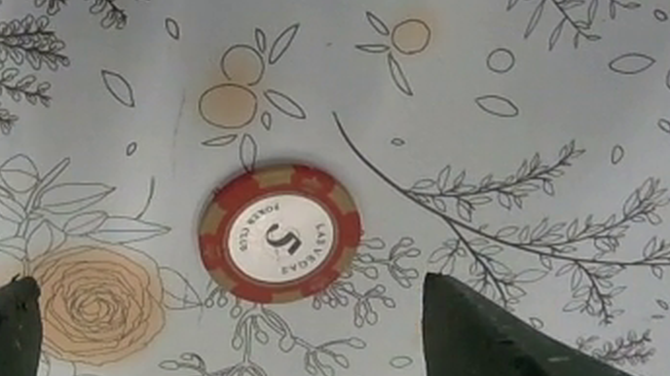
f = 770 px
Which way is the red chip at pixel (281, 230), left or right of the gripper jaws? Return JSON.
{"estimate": "right"}
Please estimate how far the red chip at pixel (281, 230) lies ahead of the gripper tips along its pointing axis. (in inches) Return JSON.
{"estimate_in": 1.3}
